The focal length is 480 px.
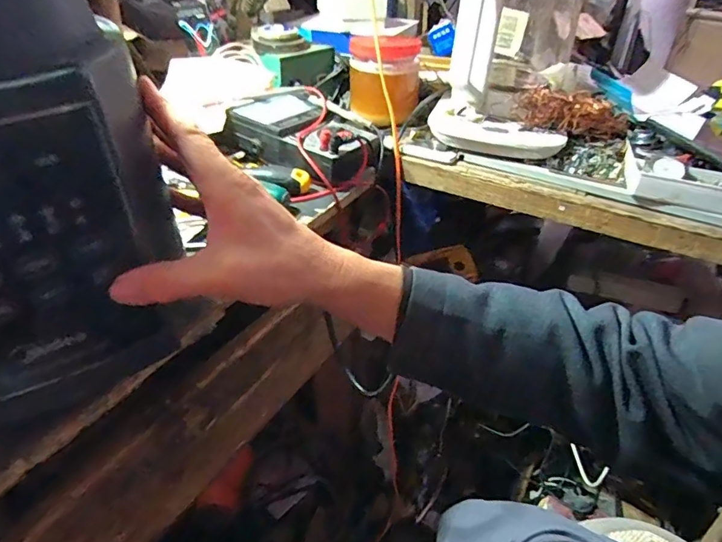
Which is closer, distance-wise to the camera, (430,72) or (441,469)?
(430,72)

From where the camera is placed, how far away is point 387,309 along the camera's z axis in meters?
0.325

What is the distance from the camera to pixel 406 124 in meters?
0.617

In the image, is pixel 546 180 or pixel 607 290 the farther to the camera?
pixel 607 290

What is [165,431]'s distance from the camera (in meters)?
0.412

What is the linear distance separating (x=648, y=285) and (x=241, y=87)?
28.64 inches

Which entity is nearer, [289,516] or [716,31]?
[289,516]

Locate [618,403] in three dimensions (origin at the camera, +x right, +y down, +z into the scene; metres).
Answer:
(0.172, 0.088, 0.319)

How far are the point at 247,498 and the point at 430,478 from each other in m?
0.376

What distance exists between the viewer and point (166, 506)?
0.446 metres

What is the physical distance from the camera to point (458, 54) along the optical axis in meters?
0.570

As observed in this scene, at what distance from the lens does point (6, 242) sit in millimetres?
242

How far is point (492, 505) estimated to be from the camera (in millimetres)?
624

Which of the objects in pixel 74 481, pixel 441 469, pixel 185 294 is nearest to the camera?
pixel 185 294

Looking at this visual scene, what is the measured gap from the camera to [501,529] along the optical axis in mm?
581

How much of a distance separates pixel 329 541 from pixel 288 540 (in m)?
0.076

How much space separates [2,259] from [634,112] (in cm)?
65.6

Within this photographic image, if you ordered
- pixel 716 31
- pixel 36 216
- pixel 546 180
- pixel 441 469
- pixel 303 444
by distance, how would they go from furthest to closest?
pixel 716 31, pixel 441 469, pixel 303 444, pixel 546 180, pixel 36 216

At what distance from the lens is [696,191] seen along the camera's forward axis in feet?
1.521

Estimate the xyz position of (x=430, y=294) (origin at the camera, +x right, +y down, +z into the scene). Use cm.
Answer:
(4.8, 1.6, 32.6)

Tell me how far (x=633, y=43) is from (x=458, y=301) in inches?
91.99

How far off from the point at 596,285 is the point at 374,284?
65.9cm

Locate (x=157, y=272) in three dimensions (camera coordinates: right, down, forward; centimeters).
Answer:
(-11.3, 0.0, 27.5)
